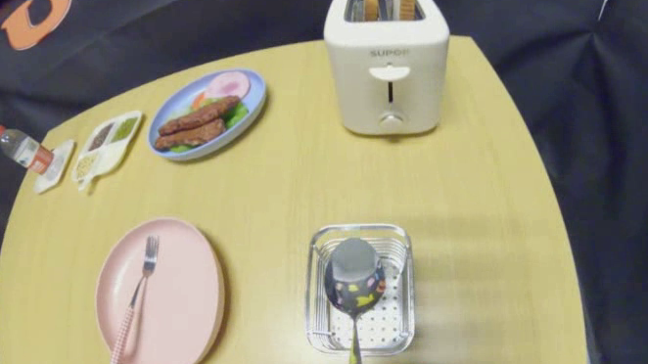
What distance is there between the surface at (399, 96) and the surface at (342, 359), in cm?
Straight line: 31.3 centimetres.
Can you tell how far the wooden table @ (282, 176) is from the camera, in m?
Close to 0.397 metres.
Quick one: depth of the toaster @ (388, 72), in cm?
Close to 29.0 centimetres.
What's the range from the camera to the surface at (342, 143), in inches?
Somewhere near 16.2 inches.
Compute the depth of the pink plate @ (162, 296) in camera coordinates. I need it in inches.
12.6 inches from the camera.
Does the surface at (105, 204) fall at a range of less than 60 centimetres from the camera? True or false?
true
